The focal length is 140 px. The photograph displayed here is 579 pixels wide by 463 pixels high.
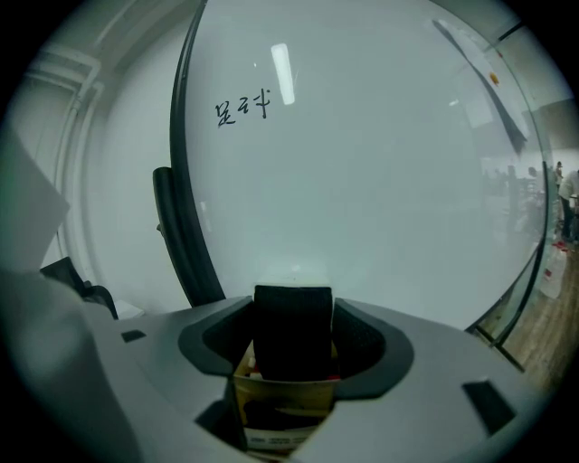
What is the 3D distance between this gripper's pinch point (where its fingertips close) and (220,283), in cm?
5.6

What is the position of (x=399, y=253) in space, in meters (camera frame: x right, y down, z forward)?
(0.083, 0.017, 0.088)

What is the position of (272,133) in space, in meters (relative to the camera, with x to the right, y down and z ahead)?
(-0.013, -0.068, 0.082)

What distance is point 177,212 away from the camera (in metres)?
0.094

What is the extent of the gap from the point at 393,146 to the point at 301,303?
0.128m

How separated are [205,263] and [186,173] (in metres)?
0.078

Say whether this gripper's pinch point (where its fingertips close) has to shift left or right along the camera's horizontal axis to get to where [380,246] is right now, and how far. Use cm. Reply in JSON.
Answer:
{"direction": "right", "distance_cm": 7.2}

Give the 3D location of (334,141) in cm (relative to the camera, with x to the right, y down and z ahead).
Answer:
(2.9, -6.0, 8.0)

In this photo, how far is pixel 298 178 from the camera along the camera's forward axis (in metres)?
0.087

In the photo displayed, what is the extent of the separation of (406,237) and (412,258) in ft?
0.066

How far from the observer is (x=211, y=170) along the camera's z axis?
3.57 inches

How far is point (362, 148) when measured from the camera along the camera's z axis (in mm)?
78

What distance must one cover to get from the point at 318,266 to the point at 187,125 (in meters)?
0.164

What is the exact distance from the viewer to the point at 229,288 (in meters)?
0.107

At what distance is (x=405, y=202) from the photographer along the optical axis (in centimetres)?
8.1

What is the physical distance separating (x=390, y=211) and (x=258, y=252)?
10.0 cm

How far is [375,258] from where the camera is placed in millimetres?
91

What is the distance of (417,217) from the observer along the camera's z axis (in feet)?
0.268

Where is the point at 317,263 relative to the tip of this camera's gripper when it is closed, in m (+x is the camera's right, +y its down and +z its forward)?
(0.026, -0.030, -0.011)

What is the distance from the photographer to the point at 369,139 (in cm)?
7.7

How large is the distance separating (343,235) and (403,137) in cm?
8.9
